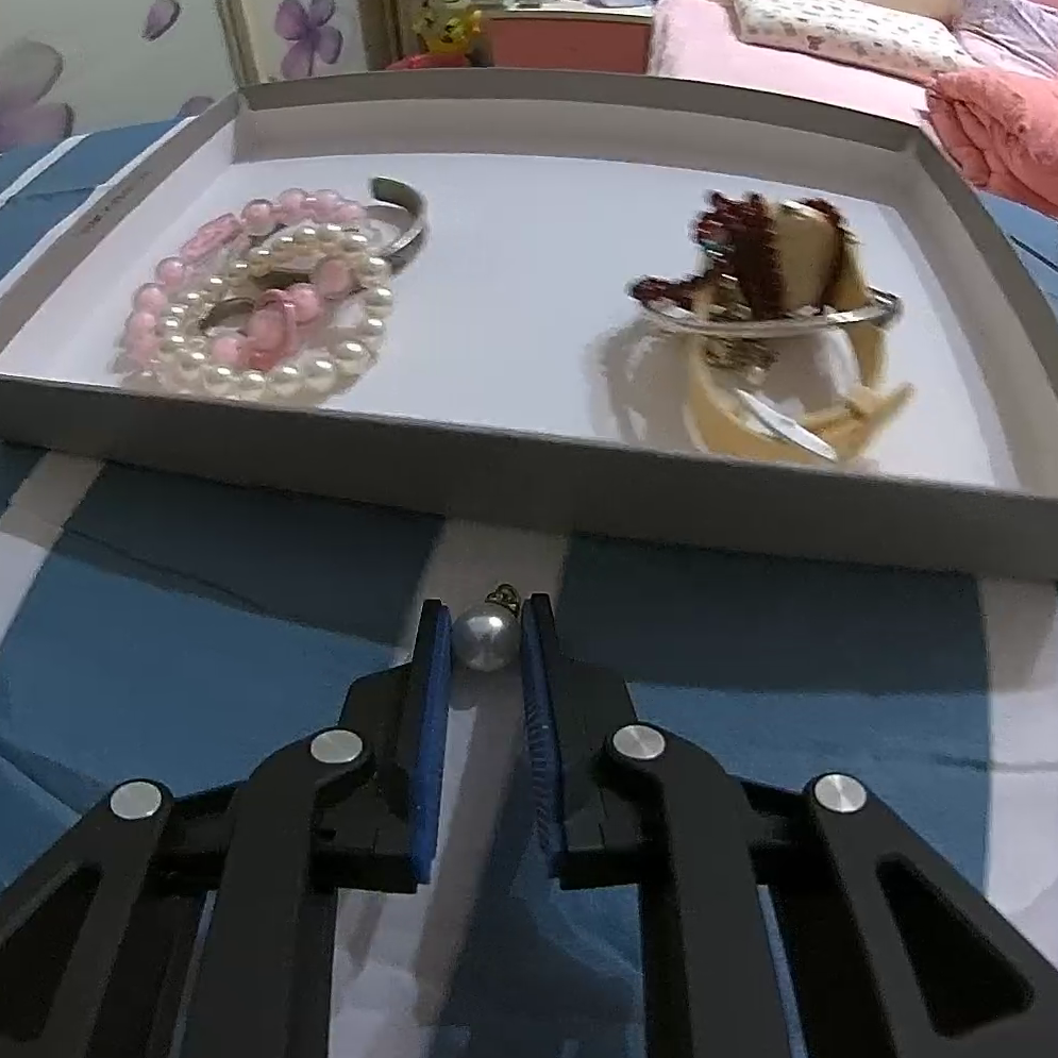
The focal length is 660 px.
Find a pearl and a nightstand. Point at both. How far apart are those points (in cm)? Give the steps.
Pearl: at (489, 635), depth ≈ 11.8 cm
Nightstand: at (567, 35), depth ≈ 151.7 cm
Offset across the image ≈ 119.1 cm
Depth offset = 151.7 - 11.8 = 139.9 cm
Straight-line distance = √(offset across the image² + depth offset²) = √(119.1² + 139.9²) = 183.7 cm
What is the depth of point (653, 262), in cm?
20.4
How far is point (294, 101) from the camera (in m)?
0.274
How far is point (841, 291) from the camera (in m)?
0.155
